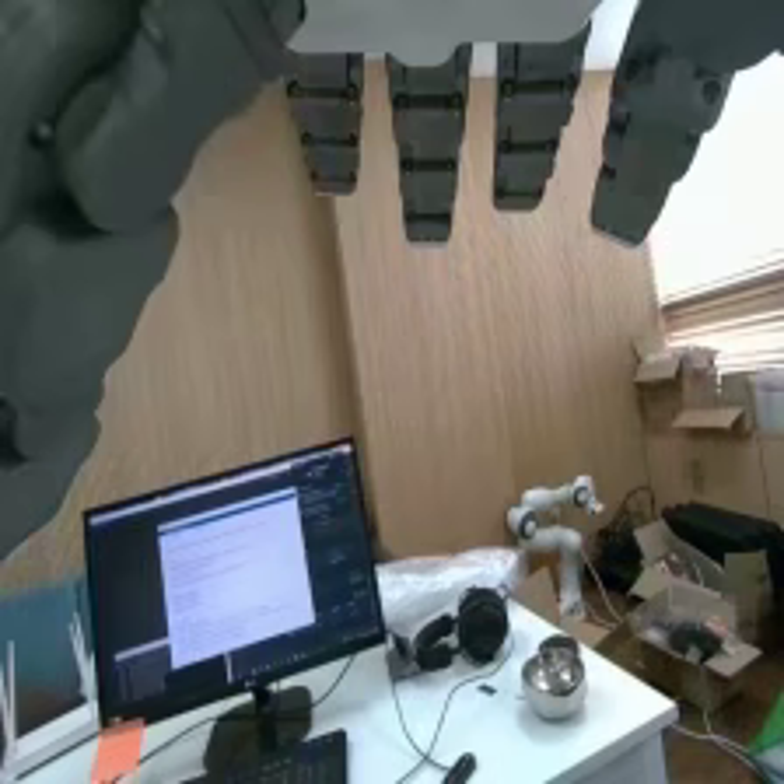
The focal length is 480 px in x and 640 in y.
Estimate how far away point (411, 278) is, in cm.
266.6
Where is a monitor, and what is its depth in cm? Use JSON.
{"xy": [250, 579], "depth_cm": 94.5}
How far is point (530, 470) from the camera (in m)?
2.964
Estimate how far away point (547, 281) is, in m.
3.104
